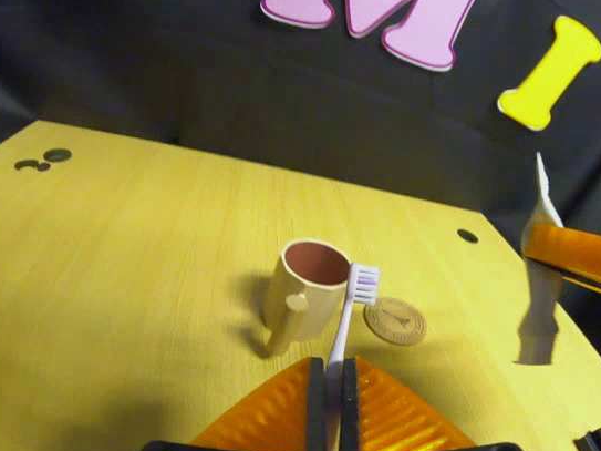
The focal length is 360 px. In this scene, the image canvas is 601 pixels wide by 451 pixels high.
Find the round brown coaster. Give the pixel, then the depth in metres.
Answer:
(395,320), 0.434 metres

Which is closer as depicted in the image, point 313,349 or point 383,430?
point 383,430

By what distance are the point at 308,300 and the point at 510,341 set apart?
1.145 ft

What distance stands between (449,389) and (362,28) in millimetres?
606

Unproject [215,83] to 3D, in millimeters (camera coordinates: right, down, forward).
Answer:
(-153, -274, 556)

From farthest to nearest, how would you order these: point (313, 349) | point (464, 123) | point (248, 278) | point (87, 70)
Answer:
point (464, 123), point (87, 70), point (248, 278), point (313, 349)

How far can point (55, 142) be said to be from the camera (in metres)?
0.552

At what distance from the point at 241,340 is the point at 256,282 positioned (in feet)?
0.328

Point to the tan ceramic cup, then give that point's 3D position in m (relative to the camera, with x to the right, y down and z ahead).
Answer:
(306, 289), at (0.004, 0.066, 0.316)

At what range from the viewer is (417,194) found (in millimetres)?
769

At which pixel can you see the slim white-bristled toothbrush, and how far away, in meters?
[361,284], 0.177 meters

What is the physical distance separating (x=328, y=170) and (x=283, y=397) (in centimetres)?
63.4

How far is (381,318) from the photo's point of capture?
1.419ft

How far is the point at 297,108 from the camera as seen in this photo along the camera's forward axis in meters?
0.603

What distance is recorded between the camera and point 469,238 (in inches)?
27.51

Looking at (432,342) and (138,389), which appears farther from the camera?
(432,342)

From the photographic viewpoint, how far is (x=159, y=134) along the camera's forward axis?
63.1 centimetres

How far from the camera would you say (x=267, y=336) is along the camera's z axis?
366 millimetres

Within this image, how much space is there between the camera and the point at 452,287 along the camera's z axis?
1.733ft

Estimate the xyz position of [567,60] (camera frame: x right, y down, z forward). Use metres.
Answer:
(0.533, -0.379, 0.491)
